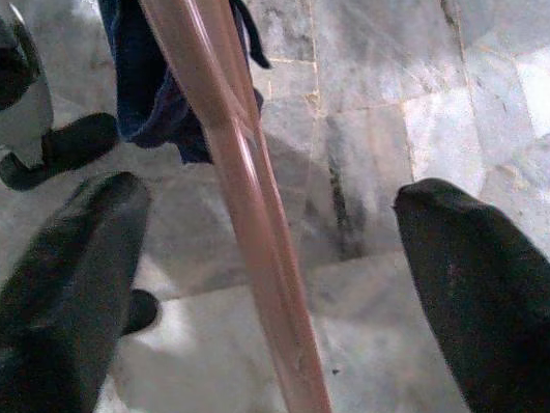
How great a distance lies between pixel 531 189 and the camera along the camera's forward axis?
2.756 ft

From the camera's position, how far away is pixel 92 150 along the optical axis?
0.667 metres

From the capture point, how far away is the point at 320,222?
0.746 meters

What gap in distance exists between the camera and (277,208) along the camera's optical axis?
6.33 inches

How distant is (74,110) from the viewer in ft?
2.238

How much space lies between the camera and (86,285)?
0.066 m

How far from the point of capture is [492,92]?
0.852 meters

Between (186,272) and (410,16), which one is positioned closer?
(186,272)

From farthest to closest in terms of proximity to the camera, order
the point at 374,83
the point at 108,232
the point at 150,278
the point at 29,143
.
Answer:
the point at 374,83
the point at 150,278
the point at 29,143
the point at 108,232

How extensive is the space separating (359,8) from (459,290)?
2.807 ft

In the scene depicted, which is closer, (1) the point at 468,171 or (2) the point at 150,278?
(2) the point at 150,278

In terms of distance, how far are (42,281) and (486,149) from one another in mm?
902

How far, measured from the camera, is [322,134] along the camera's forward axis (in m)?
0.766

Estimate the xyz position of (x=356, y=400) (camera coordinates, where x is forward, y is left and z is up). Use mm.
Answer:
(728, -139, -330)

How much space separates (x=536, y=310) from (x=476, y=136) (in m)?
0.865

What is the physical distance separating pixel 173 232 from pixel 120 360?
21.5 centimetres

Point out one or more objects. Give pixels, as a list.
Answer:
- pink bar [241, 162]

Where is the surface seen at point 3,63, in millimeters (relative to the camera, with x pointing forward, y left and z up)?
(319, 216, 114)
